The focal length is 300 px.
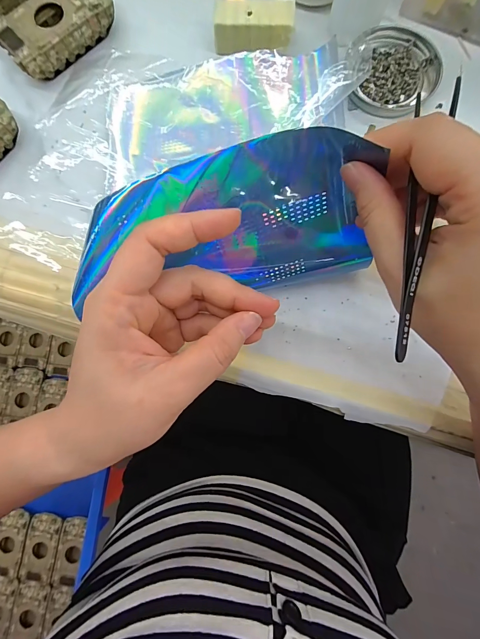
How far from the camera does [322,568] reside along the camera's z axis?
0.843 ft

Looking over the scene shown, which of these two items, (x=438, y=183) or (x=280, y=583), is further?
(x=280, y=583)

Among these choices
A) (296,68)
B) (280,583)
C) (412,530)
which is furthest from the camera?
(412,530)

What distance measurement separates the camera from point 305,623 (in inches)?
7.08

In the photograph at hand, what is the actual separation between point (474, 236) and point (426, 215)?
22 millimetres

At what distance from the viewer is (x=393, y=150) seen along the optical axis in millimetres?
129

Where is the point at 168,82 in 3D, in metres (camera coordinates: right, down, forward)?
(-0.059, -0.194, 0.246)

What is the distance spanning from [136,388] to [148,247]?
6.4 cm

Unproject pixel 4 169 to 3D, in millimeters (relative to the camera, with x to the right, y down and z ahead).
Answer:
(-201, -128, 256)

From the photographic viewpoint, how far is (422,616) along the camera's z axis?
0.90m

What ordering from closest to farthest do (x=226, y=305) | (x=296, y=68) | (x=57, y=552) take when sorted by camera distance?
(x=226, y=305)
(x=296, y=68)
(x=57, y=552)

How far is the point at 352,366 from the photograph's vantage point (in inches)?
9.00

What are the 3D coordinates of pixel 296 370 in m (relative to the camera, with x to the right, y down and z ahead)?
(0.044, 0.039, 0.231)

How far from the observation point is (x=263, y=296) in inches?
6.18

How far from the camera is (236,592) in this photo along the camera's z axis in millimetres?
185

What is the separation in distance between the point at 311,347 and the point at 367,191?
0.12 meters

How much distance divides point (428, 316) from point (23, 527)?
0.64m

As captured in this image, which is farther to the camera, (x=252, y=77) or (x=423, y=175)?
(x=252, y=77)

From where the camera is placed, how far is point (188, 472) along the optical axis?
0.40 meters

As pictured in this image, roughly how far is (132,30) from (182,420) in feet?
1.42

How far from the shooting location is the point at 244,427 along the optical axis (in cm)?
44.3

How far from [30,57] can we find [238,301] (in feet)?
0.90

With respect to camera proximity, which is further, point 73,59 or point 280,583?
point 73,59
